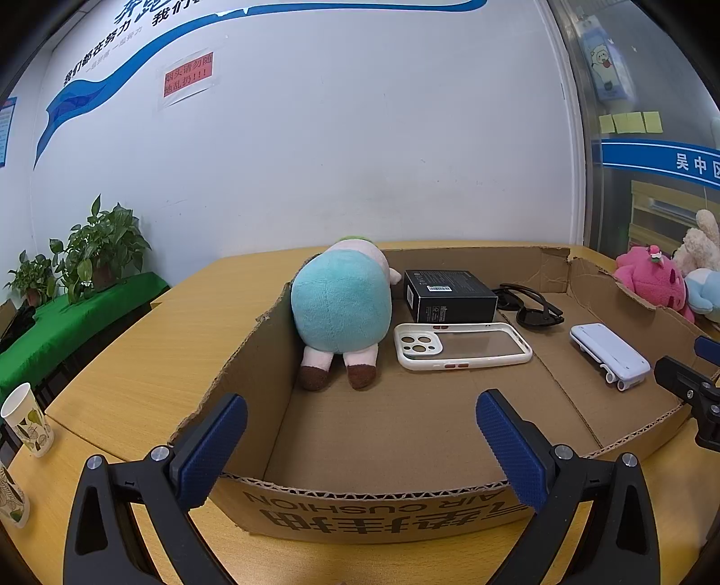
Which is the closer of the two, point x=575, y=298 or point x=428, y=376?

point x=428, y=376

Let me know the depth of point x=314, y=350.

approx. 25.8 cm

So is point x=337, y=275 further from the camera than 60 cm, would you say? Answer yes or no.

no

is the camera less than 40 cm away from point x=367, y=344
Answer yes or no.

yes

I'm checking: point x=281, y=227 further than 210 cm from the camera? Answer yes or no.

no

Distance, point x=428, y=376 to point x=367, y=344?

approx. 6.6 cm

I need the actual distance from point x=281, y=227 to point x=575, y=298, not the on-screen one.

approx. 83.6 cm

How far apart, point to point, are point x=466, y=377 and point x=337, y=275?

approx. 15.4 cm

